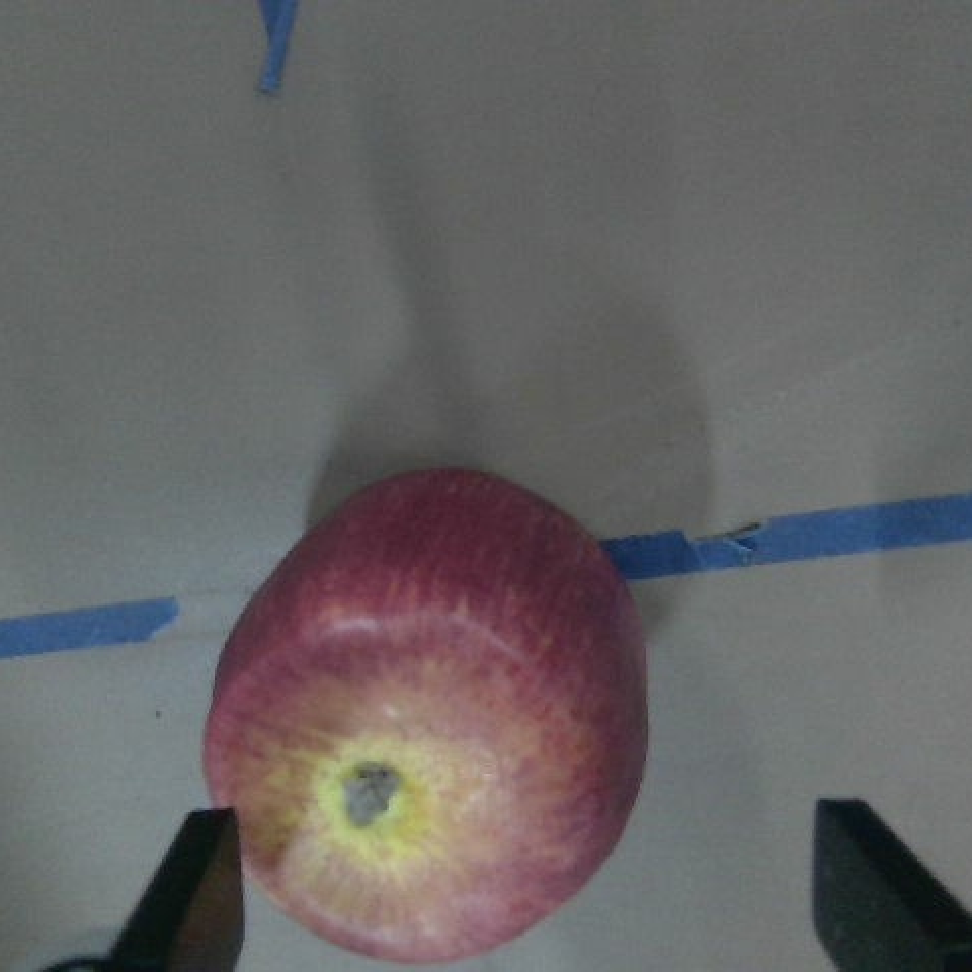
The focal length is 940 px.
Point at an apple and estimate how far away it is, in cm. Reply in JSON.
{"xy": [430, 711], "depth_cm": 13.3}
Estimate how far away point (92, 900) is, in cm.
24.1
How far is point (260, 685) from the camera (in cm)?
13.9
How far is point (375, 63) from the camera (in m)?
0.16
